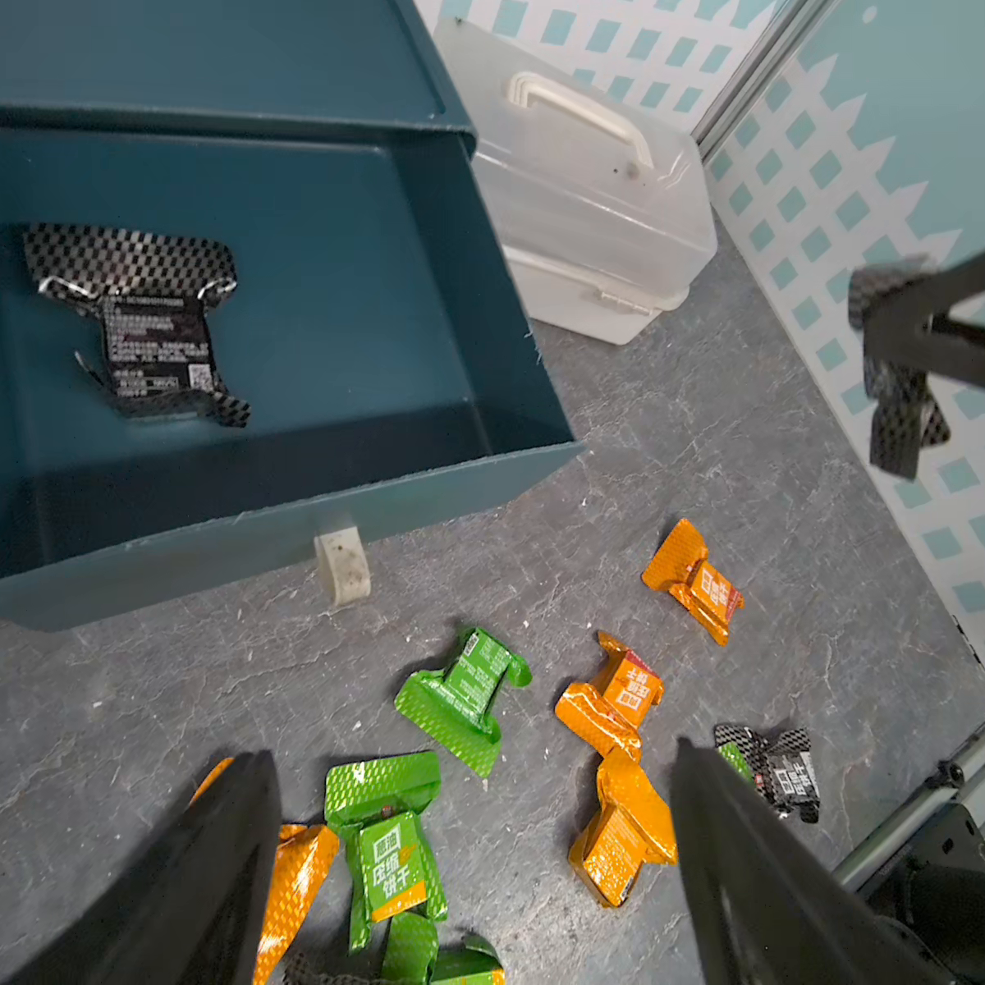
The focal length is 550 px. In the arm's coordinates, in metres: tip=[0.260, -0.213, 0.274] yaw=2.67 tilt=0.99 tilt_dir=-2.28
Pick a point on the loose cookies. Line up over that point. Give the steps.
Loose cookies: pixel (464, 690)
Going straight down, the gripper lands at: (309, 786)
Offset right in the image ≈ 0.087 m
Offset up in the image ≈ 0.050 m
Image right, in the arm's axes = (cos(yaw), sin(yaw)) = (cos(2.67), sin(2.67)) = (-0.891, 0.454)
Image up, in the arm's axes = (-sin(yaw), cos(yaw)) = (-0.454, -0.891)
Move = offset right · image right + offset up · image up = 0.087 · (-0.891, 0.454) + 0.050 · (-0.454, -0.891) = (-0.100, -0.005) m
New position = tip + move = (0.260, -0.213) + (-0.100, -0.005) = (0.160, -0.218) m
Length of the move = √((-0.100)² + (-0.005)²) = 0.100 m
Lined up before moving (within 0.02 m)? 0.100 ≥ 0.02, so no
